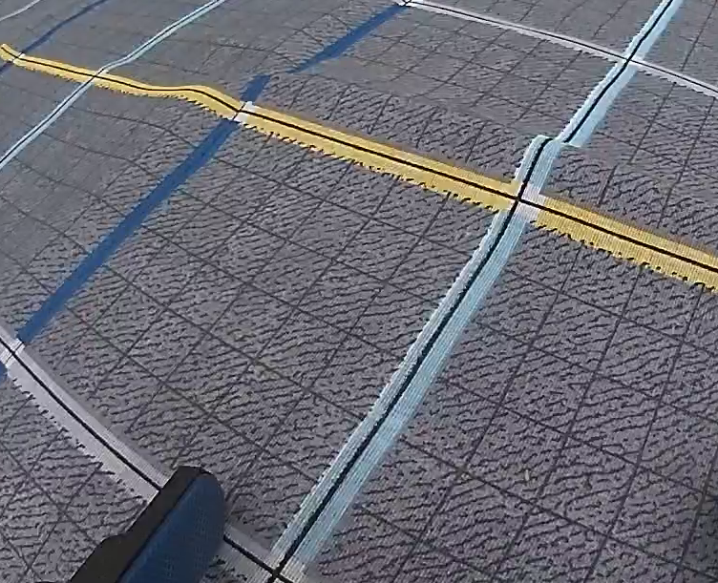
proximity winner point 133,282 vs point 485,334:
point 485,334
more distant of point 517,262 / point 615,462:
point 517,262
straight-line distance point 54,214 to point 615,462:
7.5 inches
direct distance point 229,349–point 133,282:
1.6 inches
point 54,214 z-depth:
7.4 inches
